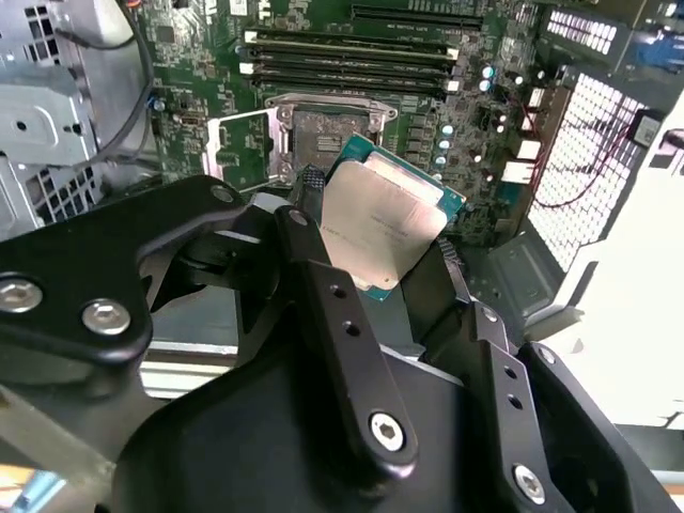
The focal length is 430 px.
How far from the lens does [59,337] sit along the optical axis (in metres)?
0.056

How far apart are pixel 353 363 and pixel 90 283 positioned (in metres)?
0.043

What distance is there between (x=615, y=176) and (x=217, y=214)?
0.727 feet

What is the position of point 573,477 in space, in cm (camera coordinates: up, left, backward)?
(-4.7, -5.0, -8.9)

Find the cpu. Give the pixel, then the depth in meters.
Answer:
(379, 219), 0.144 meters

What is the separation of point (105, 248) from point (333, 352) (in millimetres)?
43

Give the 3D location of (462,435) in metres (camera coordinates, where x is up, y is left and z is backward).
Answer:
(-0.034, -0.023, -0.078)

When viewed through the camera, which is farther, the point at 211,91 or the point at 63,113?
the point at 211,91

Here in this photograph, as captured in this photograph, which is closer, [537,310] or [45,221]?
[537,310]

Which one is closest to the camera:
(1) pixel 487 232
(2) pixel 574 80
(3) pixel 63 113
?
(3) pixel 63 113

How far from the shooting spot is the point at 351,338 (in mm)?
76

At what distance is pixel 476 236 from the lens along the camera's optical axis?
397 mm

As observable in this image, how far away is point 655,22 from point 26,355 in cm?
26.3

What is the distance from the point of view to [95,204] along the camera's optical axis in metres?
0.378

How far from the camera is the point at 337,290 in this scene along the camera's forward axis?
0.088 m

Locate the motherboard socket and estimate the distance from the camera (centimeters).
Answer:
[322, 133], 33.9 centimeters

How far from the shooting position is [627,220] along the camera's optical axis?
0.214m

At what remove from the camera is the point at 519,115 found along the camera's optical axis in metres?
0.324

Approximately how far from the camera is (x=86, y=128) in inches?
10.41
